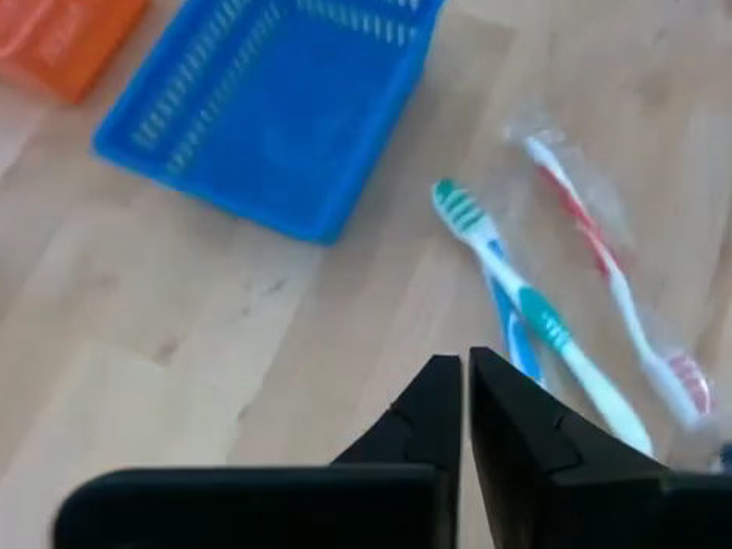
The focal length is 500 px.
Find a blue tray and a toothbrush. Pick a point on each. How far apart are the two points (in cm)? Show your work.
Blue tray: at (250, 119), depth: about 27.3 cm
Toothbrush: at (464, 216), depth: about 25.1 cm
Difference in the image plane: about 12.7 cm
Depth difference = 27.3 - 25.1 = 2.2 cm
Straight-line distance = sqrt(difference in the image plane^2 + depth difference^2) = sqrt(12.7^2 + 2.2^2) = 12.9 cm
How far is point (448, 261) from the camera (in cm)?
24.8
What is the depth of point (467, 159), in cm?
26.4
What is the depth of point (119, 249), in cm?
25.6
